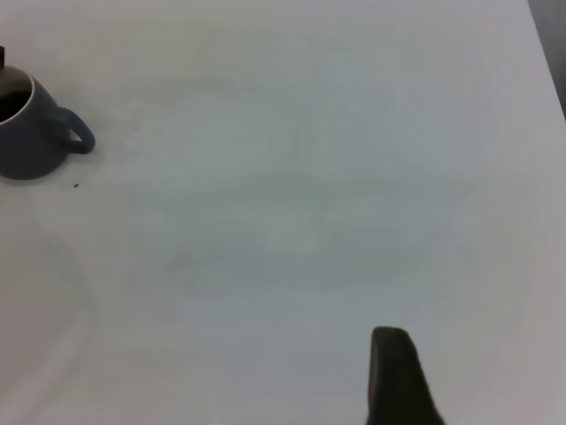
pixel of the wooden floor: Not found
